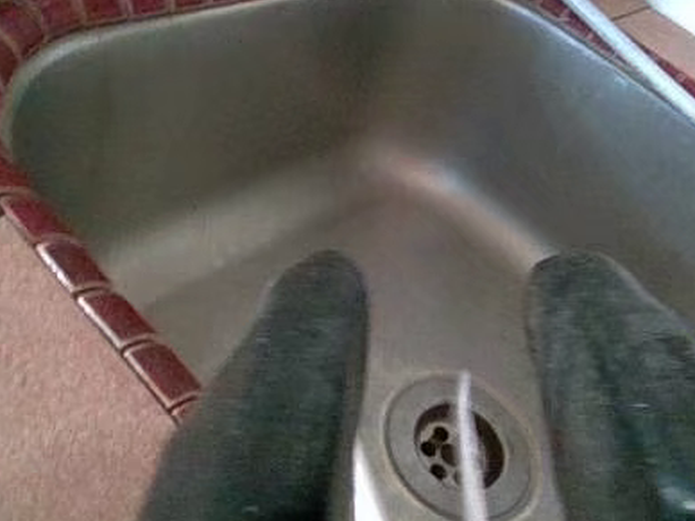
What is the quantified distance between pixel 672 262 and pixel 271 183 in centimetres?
23.9

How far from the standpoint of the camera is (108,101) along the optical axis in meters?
0.294

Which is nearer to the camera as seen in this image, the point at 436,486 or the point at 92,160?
the point at 92,160

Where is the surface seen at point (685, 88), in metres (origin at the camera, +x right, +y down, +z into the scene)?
(0.185, -0.094, 0.378)

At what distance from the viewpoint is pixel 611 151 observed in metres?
0.406

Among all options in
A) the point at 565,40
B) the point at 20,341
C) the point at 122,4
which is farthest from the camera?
the point at 565,40

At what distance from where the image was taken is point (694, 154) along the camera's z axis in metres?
0.374

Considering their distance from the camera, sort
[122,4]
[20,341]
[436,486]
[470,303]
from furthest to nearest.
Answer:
[470,303] → [436,486] → [122,4] → [20,341]

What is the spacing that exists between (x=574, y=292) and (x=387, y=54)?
361 millimetres

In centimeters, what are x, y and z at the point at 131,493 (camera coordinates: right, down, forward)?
(-4.4, 4.7, 14.9)

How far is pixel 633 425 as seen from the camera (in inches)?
2.46

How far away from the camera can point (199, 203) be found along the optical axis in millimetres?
386

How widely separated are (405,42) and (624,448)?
1.263ft

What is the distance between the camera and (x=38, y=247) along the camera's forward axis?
185mm

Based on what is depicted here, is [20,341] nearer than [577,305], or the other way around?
[577,305]

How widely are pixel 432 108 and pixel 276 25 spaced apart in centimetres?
13.9

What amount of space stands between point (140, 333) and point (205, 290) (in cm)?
21.5

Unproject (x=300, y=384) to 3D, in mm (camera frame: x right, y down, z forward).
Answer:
(-4, 11, 68)

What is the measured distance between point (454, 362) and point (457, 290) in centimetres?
5.4

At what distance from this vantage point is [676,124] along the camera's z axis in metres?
0.375

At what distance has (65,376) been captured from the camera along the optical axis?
0.163 metres

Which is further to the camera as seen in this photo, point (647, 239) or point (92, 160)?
point (647, 239)

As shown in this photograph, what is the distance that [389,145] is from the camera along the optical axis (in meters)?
0.470
